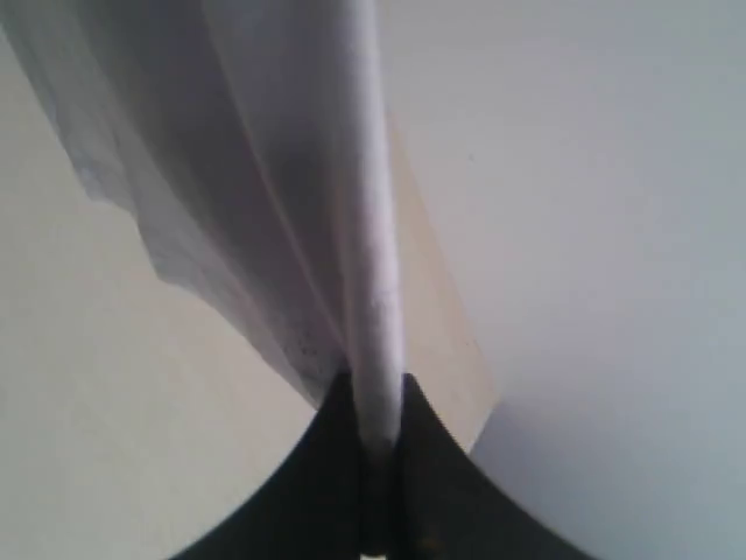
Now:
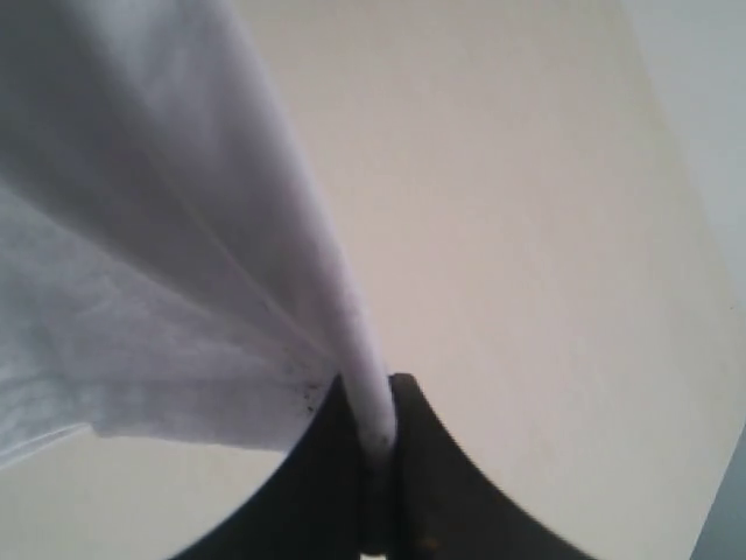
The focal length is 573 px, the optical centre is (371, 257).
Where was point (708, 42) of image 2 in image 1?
[430, 129]
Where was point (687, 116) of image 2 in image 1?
[420, 186]
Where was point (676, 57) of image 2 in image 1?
[410, 138]
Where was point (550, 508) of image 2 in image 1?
hidden
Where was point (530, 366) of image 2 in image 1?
[241, 405]
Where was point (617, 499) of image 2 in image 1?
hidden
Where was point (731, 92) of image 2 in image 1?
[448, 172]
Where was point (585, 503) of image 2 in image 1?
hidden
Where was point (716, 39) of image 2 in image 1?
[436, 127]
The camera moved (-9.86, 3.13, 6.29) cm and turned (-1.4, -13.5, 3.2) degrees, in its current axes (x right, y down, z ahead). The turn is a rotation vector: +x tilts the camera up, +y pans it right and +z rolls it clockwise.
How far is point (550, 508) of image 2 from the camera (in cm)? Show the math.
In image 1: hidden, so can't triangulate
Estimated depth ≈ 40.1 cm
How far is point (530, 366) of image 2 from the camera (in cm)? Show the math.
In image 1: (241, 405)
Lens distortion: small
Without the rotation = (241, 405) rotated by (1.4, 13.5, -3.2) degrees = (386, 390)
Parallax in x = 386 − 530 = -144 px
Pixels from centre = 386 − 371 = 15 px
Depth = (focal length × move right − pixels from centre × move ahead) / parallax = (573 × (-9.86) − 15 × 6.29) / (-144) = (-5649.78 − 94.35) / (-144) = -5744.13 / (-144) = 39.9 cm
